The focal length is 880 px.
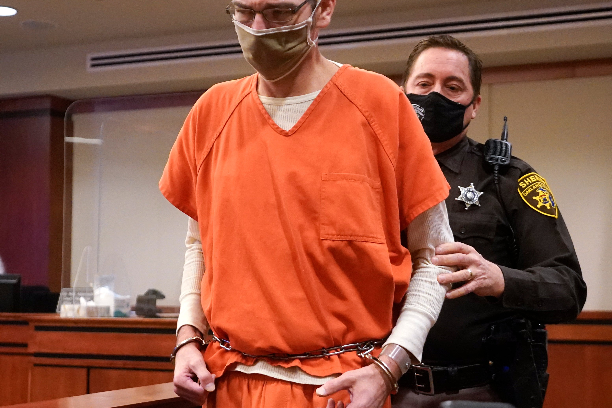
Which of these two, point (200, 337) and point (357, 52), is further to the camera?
point (357, 52)

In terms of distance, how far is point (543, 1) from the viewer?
214 inches

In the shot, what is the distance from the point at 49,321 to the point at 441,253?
3168 mm

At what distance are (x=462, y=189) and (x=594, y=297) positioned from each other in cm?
417

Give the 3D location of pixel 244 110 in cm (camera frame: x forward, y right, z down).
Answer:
(133, -9, -14)

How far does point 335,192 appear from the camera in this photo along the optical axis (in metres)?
1.24

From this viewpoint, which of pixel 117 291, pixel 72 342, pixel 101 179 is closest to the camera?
pixel 72 342

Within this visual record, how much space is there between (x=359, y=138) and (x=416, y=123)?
113 millimetres

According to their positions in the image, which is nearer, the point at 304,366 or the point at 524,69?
the point at 304,366

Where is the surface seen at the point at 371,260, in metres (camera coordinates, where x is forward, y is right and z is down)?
(1.24, 0.09, 0.08)

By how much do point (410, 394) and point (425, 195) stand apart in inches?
21.0

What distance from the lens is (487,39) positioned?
5.58 m

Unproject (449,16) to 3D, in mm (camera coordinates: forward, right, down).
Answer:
(5720, 930, -1207)

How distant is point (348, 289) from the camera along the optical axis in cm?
124

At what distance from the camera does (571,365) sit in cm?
522

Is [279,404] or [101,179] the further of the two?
[101,179]

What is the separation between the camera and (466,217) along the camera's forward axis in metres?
1.76

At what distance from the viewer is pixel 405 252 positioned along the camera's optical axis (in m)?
1.32

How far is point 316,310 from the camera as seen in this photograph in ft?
4.00

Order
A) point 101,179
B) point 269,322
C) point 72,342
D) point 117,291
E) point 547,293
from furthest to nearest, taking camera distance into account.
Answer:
point 101,179, point 117,291, point 72,342, point 547,293, point 269,322

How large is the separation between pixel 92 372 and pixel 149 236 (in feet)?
9.95

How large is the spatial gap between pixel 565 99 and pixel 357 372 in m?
4.94

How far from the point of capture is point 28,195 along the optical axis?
278 inches
